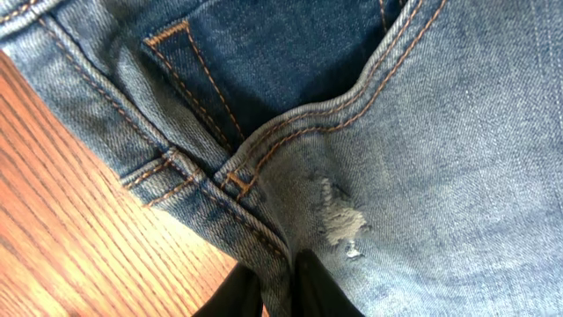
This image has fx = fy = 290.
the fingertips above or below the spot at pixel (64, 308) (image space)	above
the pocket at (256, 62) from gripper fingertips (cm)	7.7
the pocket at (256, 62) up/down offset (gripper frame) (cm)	5.6 up
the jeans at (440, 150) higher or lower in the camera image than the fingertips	higher
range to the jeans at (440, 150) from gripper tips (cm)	8.4
